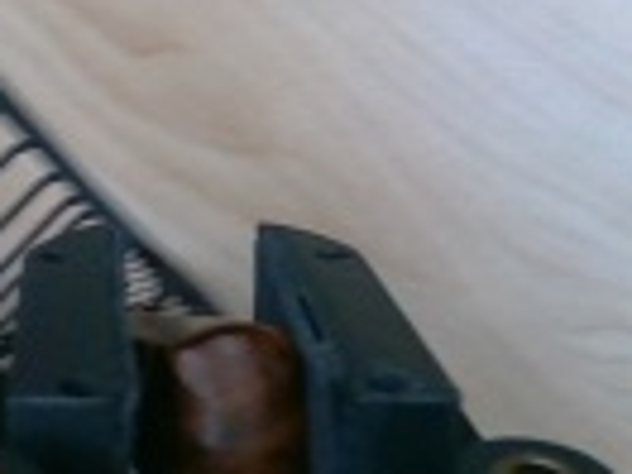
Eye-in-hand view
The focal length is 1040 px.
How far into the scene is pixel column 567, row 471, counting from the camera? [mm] Along the camera's viewing axis, pixel column 567, row 471 is 76 mm out.
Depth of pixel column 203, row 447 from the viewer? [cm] Along the camera's viewing axis, pixel column 203, row 447 is 8.7 cm out.
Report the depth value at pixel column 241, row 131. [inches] From the lens, pixel column 241, row 131 is about 12.2 in away.
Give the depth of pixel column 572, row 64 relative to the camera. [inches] The estimated depth of pixel column 572, row 64 from the camera is 11.8 in.
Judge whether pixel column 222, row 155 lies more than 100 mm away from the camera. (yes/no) Yes
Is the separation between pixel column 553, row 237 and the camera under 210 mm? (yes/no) No
